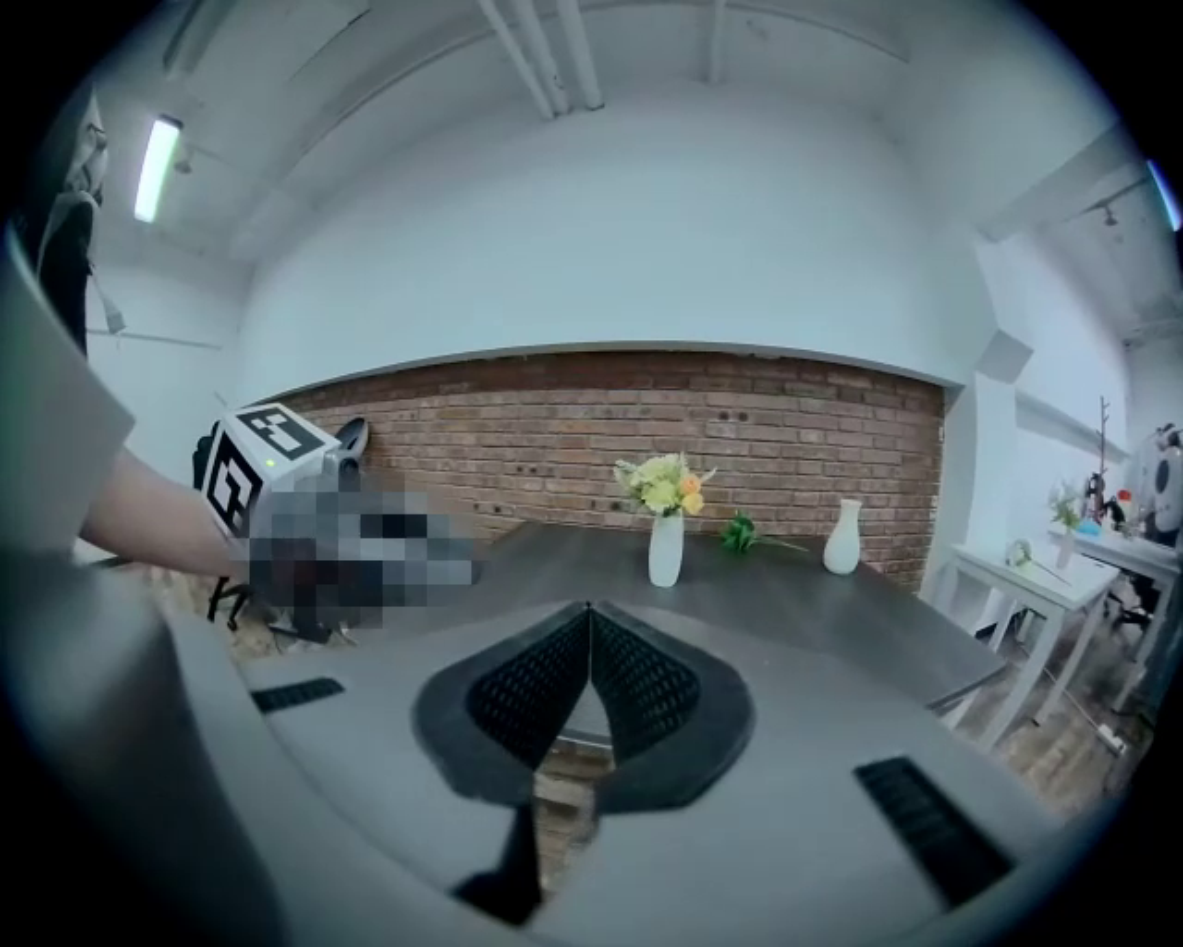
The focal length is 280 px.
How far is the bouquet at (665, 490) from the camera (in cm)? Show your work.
Actual size ≈ 12.8 cm
Edges: (663, 456), (667, 515)
Apparent size = √((667 - 663)² + (515 - 456)²) = 59 px
Distance = focal length · actual size / apparent size = 280 · 12.8 / 59 = 60.7 cm
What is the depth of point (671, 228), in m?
0.795
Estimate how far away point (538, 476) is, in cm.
112.8
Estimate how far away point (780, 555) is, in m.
0.778
